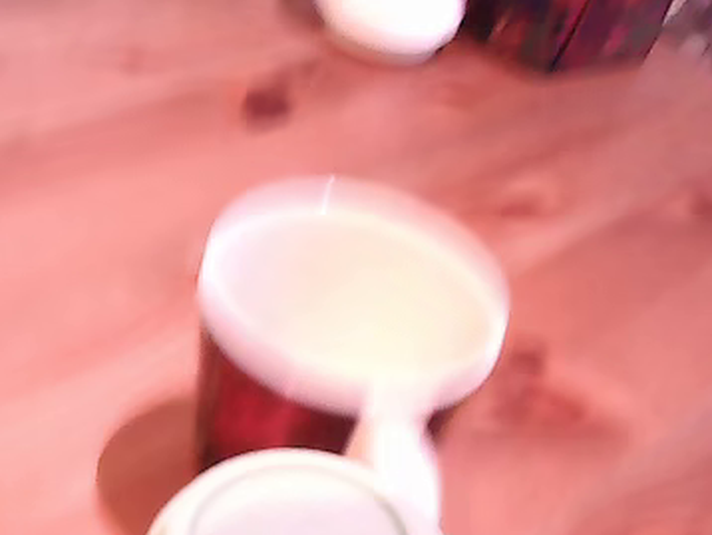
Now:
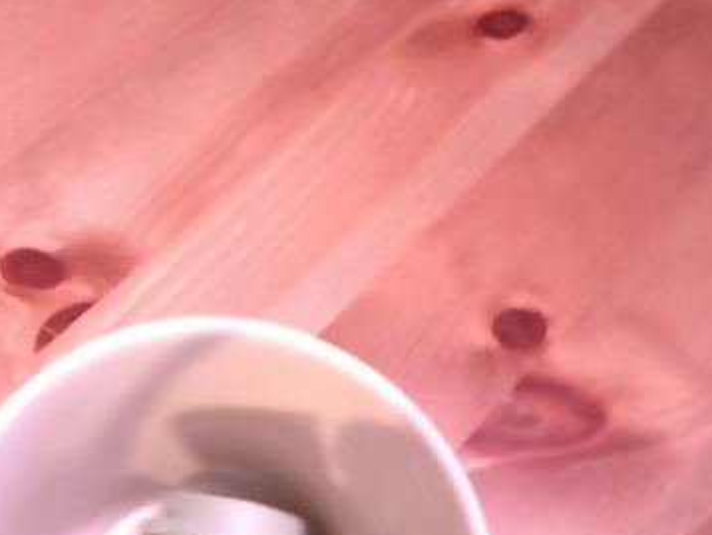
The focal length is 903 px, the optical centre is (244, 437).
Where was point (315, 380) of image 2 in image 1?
[401, 267]
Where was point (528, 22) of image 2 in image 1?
[534, 214]
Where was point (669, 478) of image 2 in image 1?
[630, 453]
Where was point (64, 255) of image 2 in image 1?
hidden
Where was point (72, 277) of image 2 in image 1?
hidden
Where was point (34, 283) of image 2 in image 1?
hidden
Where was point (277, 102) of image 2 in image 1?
hidden
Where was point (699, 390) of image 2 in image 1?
[652, 410]
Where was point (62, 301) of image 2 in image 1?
hidden
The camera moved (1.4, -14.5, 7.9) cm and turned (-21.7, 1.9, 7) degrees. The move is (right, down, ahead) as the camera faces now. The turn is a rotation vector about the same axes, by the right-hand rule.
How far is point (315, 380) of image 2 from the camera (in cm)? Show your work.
In image 1: (401, 267)
Lens distortion: small
Corrected for the turn = (401, 267) rotated by (21.7, -1.9, -7) degrees = (345, -153)
Disparity in y = -153 − 380 = -533 px
Pixels from centre = -153 − 437 = -590 px
Depth = (focal length × move down − pixels from centre × move ahead) / disparity = (903 × (-14.5) − (-590) × 7.9) / (-533) = (-13093.5 − (-4661)) / (-533) = -8432.5 / (-533) = 15.8 cm
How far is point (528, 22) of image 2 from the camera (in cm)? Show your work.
In image 1: (534, 214)
Lens distortion: small
Corrected for the turn = (534, 214) rotated by (21.7, -1.9, -7) degrees = (497, -245)
Disparity in y = -245 − 22 = -267 px
Pixels from centre = -245 − 437 = -682 px
Depth = (focal length × move down − pixels from centre × move ahead) / disparity = (903 × (-14.5) − (-682) × 7.9) / (-267) = (-13093.5 − (-5387.8)) / (-267) = -7705.7 / (-267) = 28.9 cm
